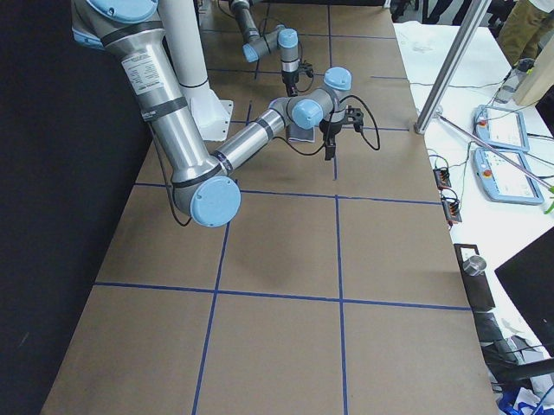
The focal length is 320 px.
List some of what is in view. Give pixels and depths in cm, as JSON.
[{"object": "black monitor", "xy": [528, 276], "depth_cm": 88.1}, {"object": "clear water bottle", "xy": [506, 94], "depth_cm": 161.8}, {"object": "silver metal cylinder", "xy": [474, 265], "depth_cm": 108.8}, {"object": "aluminium frame post", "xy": [455, 56], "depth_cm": 112.9}, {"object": "black flat box", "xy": [477, 289], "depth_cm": 106.5}]
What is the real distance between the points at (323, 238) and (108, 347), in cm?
74.5
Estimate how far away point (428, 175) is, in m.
1.302
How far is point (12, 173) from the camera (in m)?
0.773
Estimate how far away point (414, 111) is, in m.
1.513
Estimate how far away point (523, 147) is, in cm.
149.8
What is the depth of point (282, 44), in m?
1.294
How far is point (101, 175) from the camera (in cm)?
119.8
